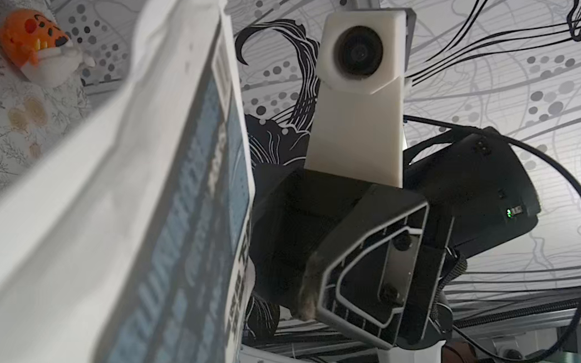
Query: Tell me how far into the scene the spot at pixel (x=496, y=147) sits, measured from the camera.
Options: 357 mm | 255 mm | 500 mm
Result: 255 mm
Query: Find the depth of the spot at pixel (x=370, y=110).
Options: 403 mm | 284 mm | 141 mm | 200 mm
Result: 200 mm
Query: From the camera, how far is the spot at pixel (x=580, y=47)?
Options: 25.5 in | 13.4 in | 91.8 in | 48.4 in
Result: 25.5 in
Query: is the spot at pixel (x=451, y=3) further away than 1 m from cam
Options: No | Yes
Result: No
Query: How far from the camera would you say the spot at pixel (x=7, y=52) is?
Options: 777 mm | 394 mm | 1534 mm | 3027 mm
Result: 394 mm
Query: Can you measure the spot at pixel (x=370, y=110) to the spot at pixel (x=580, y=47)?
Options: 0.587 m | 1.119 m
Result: 0.587 m
